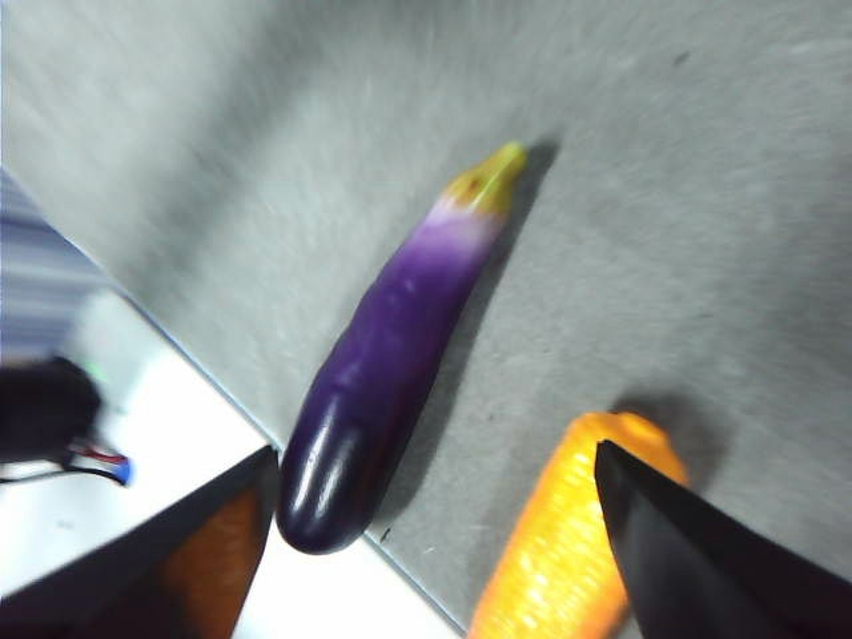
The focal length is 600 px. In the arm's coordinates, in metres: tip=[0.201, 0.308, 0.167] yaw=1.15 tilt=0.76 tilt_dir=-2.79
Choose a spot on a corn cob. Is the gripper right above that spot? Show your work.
Corn cob: at (559, 546)
Where the gripper would land: (629, 437)
Offset right in the picture ≈ -0.009 m
Offset up in the picture ≈ -0.033 m
Picture right, in the arm's axes = (cos(yaw), sin(yaw)) = (cos(1.15), sin(1.15)) = (0.408, 0.913)
Picture up, in the arm's axes = (-sin(yaw), cos(yaw)) = (-0.913, 0.408)
Move = offset right · picture right + offset up · picture up = -0.009 · (0.408, 0.913) + (-0.033) · (-0.913, 0.408) = (0.026, -0.022) m
Target = tip + move = (0.201, 0.308) + (0.026, -0.022) = (0.227, 0.286) m
Distance to move = √(0.026² + (-0.022)²) = 0.034 m
Lined up (within 0.02 m)? 0.034 ≥ 0.02, so no
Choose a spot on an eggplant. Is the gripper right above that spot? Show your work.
Eggplant: at (388, 361)
Where the gripper would land: (629, 437)
Offset right in the picture ≈ -0.086 m
Offset up in the picture ≈ 0.030 m
Picture right, in the arm's axes = (cos(yaw), sin(yaw)) = (cos(1.15), sin(1.15)) = (0.408, 0.913)
Picture up, in the arm's axes = (-sin(yaw), cos(yaw)) = (-0.913, 0.408)
Move = offset right · picture right + offset up · picture up = -0.086 · (0.408, 0.913) + 0.030 · (-0.913, 0.408) = (-0.062, -0.066) m
Target = tip + move = (0.201, 0.308) + (-0.062, -0.066) = (0.139, 0.242) m
Distance to move = √((-0.062)² + (-0.066)²) = 0.091 m
Lined up (within 0.02 m)? 0.091 ≥ 0.02, so no
